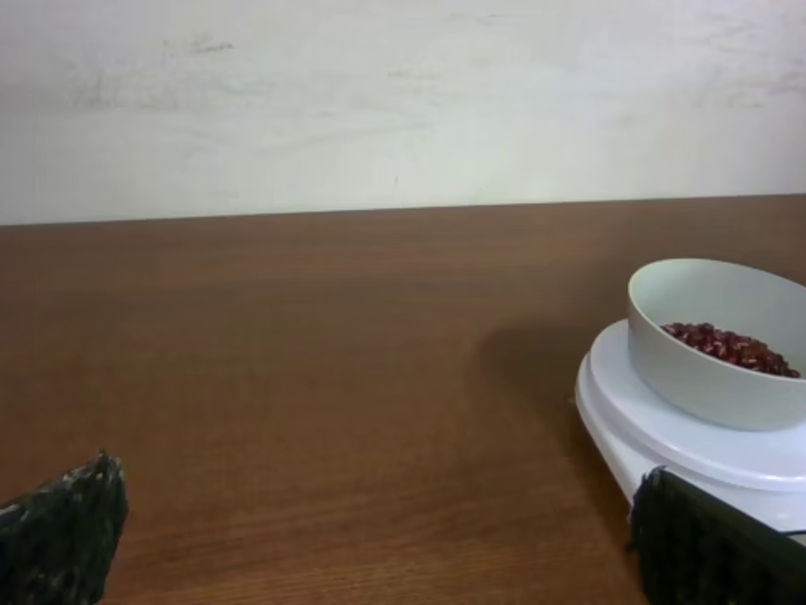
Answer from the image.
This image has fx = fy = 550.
The bowl located at 692,291 sideways from the fingers: how far? Answer in inches. right 7.8 inches
camera to the bowl located at 692,291 distance pls
Answer in inches. 13.8 inches
